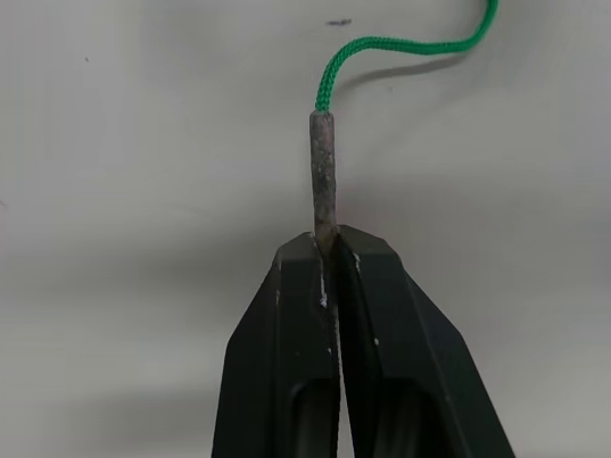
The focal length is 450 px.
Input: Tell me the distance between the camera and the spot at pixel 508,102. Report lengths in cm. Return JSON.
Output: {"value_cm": 11.2}
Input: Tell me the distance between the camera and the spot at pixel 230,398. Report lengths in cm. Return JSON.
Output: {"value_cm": 6.1}
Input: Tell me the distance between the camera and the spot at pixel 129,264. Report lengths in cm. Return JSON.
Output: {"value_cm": 10.4}
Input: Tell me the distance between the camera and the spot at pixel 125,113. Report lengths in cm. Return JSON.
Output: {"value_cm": 10.7}
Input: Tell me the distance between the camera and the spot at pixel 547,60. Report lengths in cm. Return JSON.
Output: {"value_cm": 11.3}
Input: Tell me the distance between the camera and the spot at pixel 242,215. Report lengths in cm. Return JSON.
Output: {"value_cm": 10.5}
